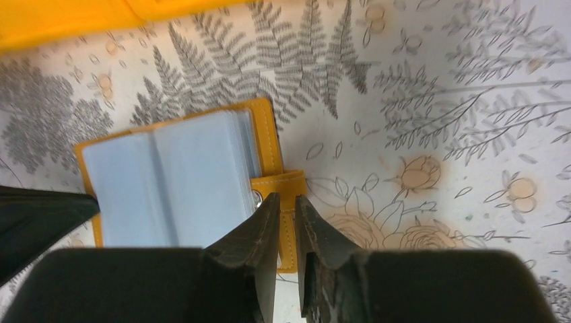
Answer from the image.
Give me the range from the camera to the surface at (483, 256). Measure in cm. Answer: 3.3
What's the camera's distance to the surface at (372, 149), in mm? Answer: 153
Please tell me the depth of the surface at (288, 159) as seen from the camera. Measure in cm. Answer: 16.7
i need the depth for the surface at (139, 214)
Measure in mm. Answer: 195
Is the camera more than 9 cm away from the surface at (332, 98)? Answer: Yes
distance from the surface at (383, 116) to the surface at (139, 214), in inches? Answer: 6.6
